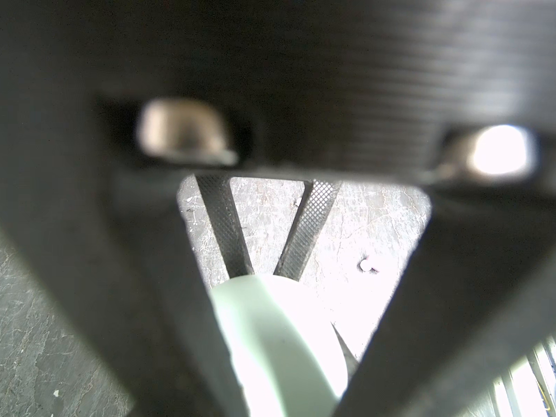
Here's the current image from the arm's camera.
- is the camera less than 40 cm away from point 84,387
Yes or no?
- yes
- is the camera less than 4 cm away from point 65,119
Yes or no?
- yes
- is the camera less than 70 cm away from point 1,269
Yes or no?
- yes
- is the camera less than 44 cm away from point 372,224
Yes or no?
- yes
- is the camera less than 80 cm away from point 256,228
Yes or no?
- yes
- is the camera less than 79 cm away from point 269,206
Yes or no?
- yes
